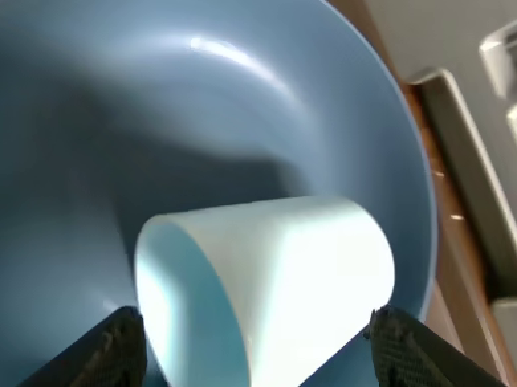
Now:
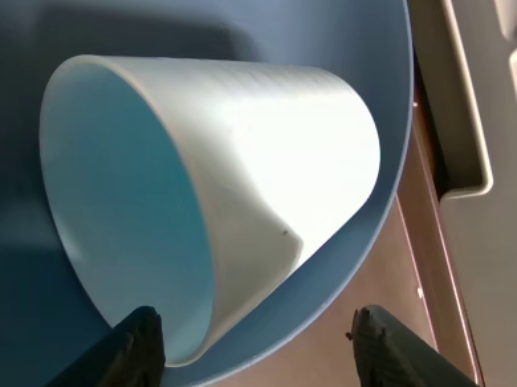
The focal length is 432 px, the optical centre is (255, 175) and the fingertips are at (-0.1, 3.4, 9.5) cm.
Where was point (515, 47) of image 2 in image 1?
out of view
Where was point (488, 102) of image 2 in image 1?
out of view
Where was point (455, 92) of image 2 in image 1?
[493, 209]
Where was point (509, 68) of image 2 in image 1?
out of view
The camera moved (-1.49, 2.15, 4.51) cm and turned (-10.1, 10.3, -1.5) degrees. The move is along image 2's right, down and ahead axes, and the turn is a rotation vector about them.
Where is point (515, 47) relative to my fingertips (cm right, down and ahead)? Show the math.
Same point in image 1: out of view, so can't triangulate
Depth by eye ≈ 20.7 cm
Right of the camera ≈ 12.6 cm
Down from the camera ≈ -6.2 cm
From the fingertips = (right, down, depth) - fingertips = (12.6, -6.2, 20.7) - (-0.1, 3.4, 9.5) = (12.7, -9.6, 11.2) cm
Between the fingers? no
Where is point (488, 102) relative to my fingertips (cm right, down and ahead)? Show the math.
Same point in image 1: out of view, so can't triangulate
Depth by eye ≈ 22.4 cm
Right of the camera = (x - centre x) * depth / focal length = (488 - 255) * 22.4 / 432 = 12.1 cm
Down from the camera = (y - centre y) * depth / focal length = (102 - 175) * 22.4 / 432 = -3.8 cm
From the fingertips = (right, down, depth) - fingertips = (12.1, -3.8, 22.4) - (-0.1, 3.4, 9.5) = (12.2, -7.2, 12.9) cm
Between the fingers? no
